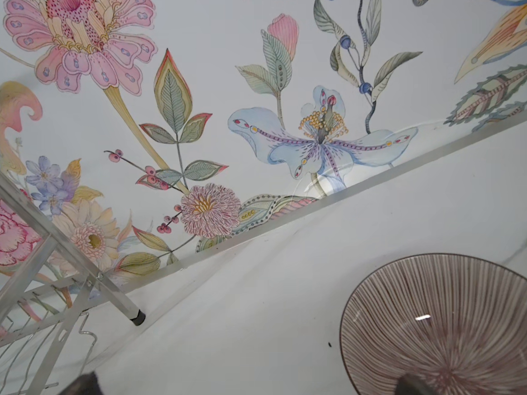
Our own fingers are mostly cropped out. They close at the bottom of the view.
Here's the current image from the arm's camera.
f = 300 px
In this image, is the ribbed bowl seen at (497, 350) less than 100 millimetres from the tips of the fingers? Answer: no
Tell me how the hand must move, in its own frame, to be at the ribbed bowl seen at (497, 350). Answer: right: 158 millimetres, down: 64 millimetres, forward: 69 millimetres
